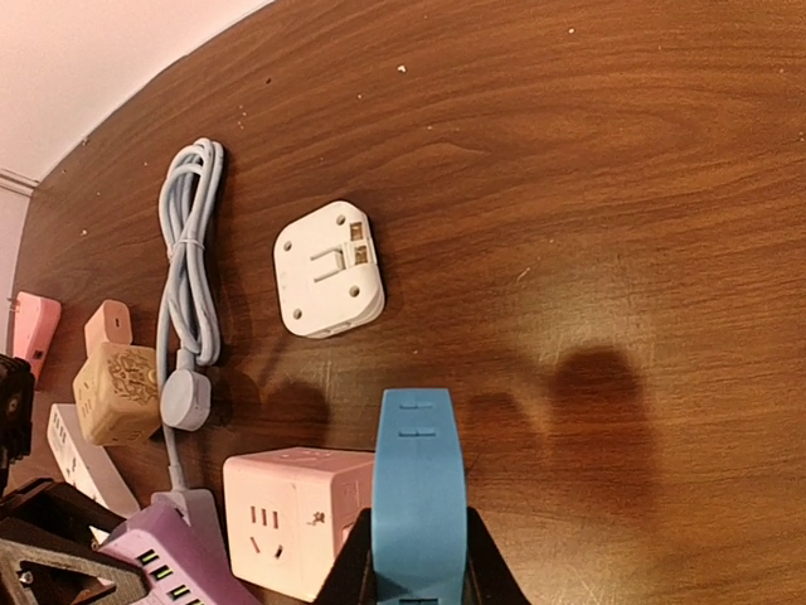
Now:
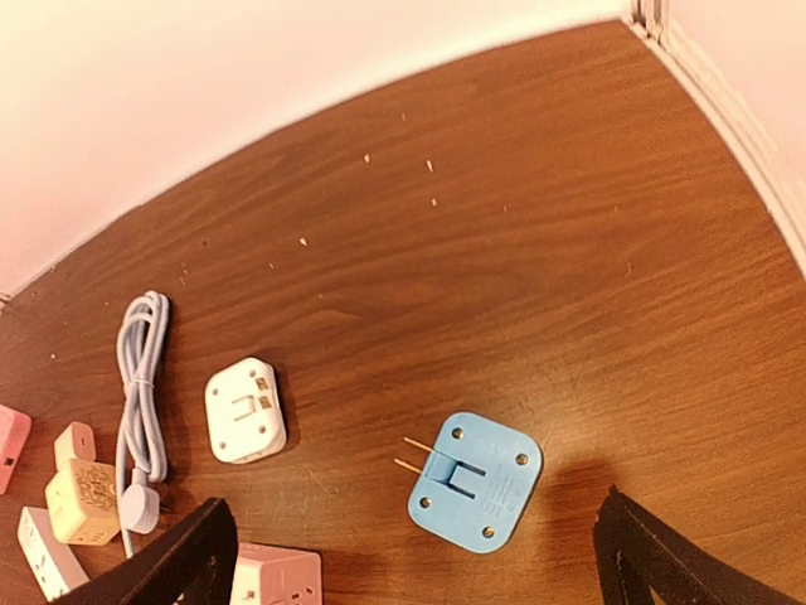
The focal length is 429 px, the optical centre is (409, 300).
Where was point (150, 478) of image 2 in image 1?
[199, 360]
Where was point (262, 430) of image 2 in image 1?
[355, 292]
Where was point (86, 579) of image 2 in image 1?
[123, 485]
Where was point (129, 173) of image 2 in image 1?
[172, 22]
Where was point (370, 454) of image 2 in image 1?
[502, 325]
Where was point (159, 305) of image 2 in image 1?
[211, 153]
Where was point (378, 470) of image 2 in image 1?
[513, 347]
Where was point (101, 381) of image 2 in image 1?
[139, 250]
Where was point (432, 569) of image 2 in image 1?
[574, 477]
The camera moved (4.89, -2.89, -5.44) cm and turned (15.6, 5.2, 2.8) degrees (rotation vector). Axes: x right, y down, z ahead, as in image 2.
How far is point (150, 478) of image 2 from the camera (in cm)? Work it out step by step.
Same point in image 1: (199, 360)
Lens distortion: too large to triangulate
Depth by eye ≈ 26.3 cm
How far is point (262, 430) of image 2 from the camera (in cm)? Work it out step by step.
Same point in image 1: (355, 292)
Lens distortion: too large to triangulate
Depth by eye ≈ 25.3 cm
